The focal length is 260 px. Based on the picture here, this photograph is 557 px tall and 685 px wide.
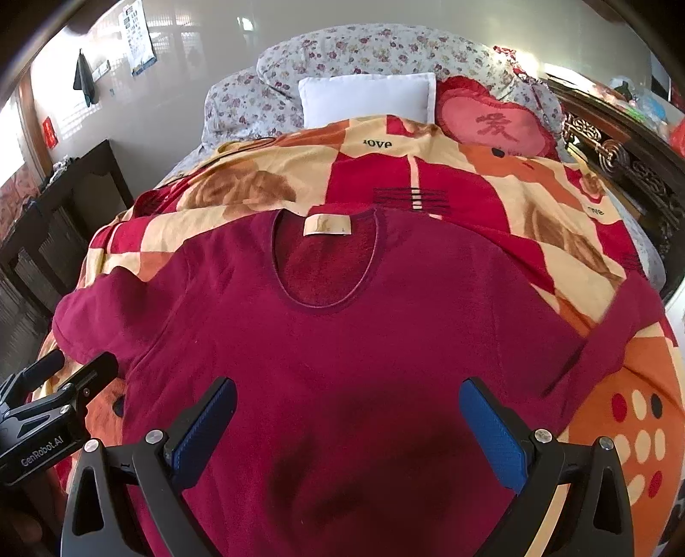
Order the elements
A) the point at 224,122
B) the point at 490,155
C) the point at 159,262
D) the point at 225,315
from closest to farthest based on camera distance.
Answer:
the point at 225,315, the point at 159,262, the point at 490,155, the point at 224,122

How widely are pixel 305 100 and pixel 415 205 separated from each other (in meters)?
0.584

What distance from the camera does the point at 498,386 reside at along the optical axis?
170 mm

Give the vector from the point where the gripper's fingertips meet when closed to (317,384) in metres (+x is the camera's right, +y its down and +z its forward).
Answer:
(-0.022, 0.023, 0.063)

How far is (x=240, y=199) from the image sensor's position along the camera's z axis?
356mm

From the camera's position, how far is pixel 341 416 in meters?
0.175

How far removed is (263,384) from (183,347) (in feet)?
0.318

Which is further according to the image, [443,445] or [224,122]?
[224,122]

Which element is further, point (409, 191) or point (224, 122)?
point (224, 122)

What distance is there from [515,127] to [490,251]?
674 millimetres

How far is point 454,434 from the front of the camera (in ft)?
0.515

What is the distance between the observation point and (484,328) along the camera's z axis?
0.187 metres

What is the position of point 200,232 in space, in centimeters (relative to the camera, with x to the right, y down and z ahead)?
(-17.4, -8.6, 27.7)

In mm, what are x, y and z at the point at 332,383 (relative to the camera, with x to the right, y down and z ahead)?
(-9, 59, 190)

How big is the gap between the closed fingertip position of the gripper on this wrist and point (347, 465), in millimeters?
74

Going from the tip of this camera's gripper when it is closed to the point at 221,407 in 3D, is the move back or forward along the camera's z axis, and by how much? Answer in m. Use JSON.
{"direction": "back", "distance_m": 0.038}

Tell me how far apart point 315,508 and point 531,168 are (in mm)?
627

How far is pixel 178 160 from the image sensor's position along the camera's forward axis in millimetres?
1115

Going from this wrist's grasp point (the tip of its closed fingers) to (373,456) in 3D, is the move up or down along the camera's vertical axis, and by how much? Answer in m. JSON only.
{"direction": "down", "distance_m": 0.065}

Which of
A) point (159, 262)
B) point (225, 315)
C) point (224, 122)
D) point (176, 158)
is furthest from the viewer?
point (176, 158)

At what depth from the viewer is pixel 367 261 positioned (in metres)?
0.224

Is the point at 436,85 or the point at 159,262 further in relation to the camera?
the point at 436,85

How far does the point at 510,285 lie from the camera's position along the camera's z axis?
0.637 feet

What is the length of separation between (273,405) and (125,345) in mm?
186

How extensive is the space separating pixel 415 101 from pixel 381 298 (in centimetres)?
69.1

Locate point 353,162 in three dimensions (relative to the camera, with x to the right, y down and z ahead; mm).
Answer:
(15, -233, 389)

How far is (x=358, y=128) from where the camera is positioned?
43.2 centimetres
